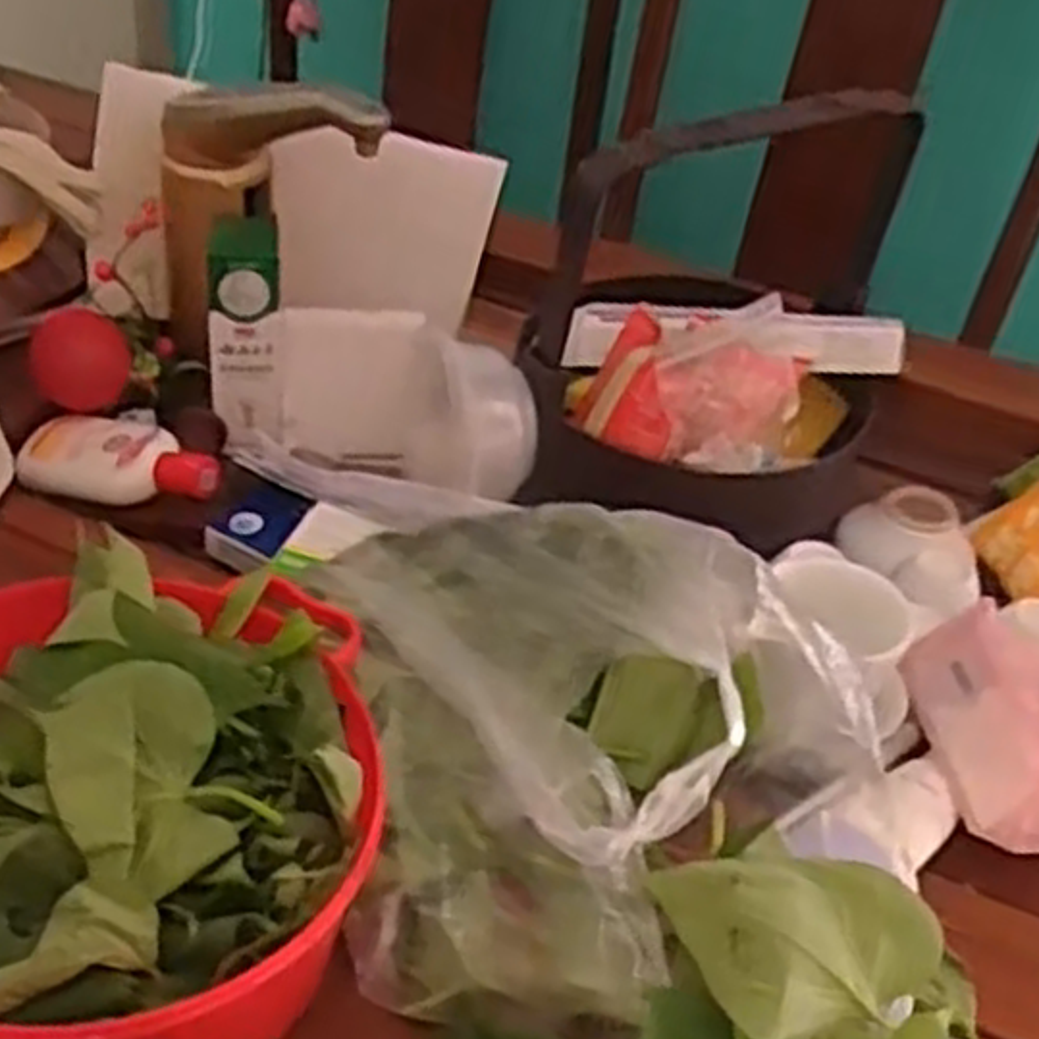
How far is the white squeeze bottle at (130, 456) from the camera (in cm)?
78.8
